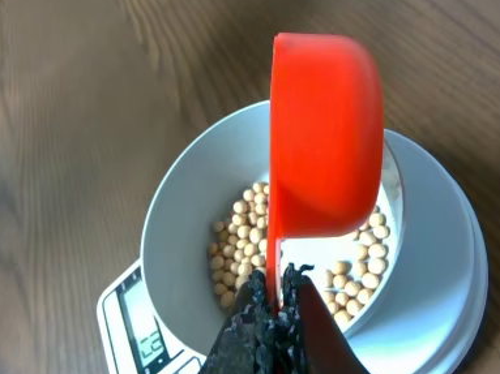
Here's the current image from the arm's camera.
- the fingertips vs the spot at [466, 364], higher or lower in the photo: higher
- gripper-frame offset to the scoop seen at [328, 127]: 0.6 inches to the right, 1.4 inches up and 1.1 inches forward
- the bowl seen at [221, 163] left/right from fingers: 0.9 inches to the left
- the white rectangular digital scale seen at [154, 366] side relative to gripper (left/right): left
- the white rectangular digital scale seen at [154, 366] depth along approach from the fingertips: 3.7 inches
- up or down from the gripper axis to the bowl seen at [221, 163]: down
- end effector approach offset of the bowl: 5.1 inches
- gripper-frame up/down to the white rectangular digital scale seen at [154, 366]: 5.2 inches down
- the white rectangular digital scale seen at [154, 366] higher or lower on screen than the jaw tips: lower
